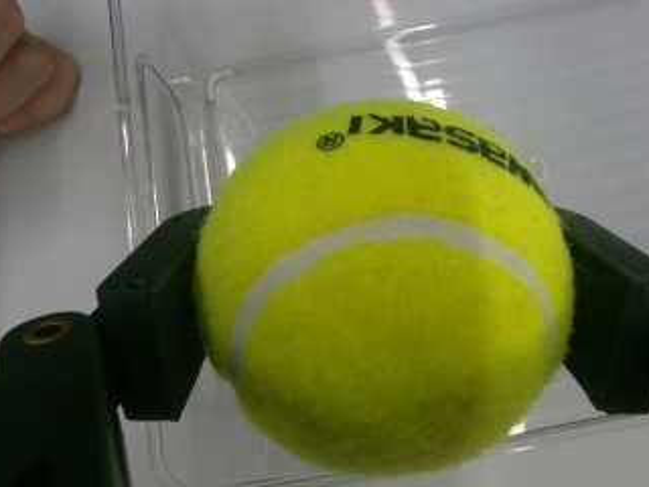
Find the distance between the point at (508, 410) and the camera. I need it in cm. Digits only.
6.4

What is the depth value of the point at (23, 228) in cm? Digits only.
20.3

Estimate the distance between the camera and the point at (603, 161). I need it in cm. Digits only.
18.5

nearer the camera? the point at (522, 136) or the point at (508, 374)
point at (508, 374)

